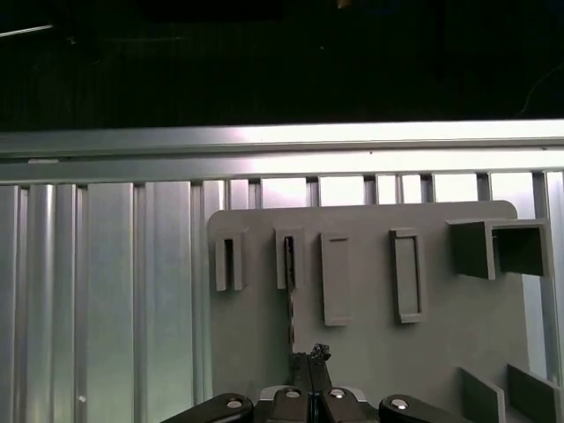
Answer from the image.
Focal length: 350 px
- The surface at (464, 352) and the grey fixture at (370, 352): distance?
Options: 43 mm | 62 mm
- 62 mm
- What depth does the camera see the grey fixture at (370, 352) at?
Options: 132 mm | 76 mm | 393 mm | 227 mm
- 227 mm
- So how far is the surface at (416, 101) from the surface at (395, 117)?
Options: 83 mm | 25 mm | 46 mm
- 83 mm
- Can you tell how far the surface at (416, 101) is from the camera?
Options: 4139 mm | 2089 mm | 1054 mm | 8201 mm
- 1054 mm
